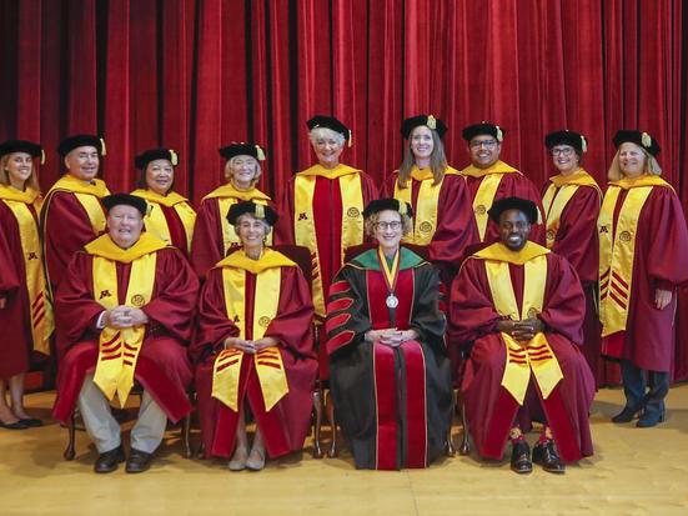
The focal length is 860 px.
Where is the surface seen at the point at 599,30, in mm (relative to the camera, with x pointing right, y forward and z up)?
(2064, 6973, 1833)

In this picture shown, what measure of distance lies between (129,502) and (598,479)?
7.80 feet

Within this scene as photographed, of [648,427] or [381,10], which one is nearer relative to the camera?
[648,427]

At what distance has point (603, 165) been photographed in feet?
23.1

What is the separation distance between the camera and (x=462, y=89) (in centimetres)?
702

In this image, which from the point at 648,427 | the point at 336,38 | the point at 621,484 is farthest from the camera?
the point at 336,38

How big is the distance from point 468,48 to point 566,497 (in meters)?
4.05

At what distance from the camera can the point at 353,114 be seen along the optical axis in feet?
22.9

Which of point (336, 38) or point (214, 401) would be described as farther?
point (336, 38)

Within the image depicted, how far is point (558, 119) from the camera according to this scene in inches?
275

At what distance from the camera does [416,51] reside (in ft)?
22.8

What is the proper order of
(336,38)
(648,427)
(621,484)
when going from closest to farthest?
(621,484)
(648,427)
(336,38)

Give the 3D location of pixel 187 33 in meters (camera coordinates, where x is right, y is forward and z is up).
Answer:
(-1.26, 6.95, 1.82)

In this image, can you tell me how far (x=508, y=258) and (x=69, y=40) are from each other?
4115 millimetres

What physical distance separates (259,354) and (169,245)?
964 millimetres

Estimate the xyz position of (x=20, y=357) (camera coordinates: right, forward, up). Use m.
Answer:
(-2.14, 5.65, -0.66)

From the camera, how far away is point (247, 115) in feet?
23.2

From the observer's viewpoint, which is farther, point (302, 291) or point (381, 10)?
point (381, 10)

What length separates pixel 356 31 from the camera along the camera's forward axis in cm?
703

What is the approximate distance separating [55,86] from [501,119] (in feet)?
11.9

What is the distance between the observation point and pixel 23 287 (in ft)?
18.8

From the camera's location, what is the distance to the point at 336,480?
177 inches

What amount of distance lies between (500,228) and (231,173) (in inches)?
74.8
